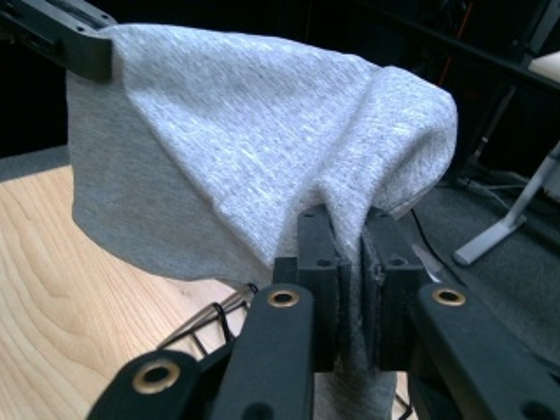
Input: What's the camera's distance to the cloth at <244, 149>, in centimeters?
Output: about 17.2 centimeters
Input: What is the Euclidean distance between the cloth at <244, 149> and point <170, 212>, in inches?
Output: about 2.1 inches
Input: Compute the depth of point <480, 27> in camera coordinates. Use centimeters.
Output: about 135.3 centimeters
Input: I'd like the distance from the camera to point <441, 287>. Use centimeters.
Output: about 7.1 centimeters
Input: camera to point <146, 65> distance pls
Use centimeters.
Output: about 17.7 centimeters
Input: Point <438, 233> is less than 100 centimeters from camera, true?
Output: no
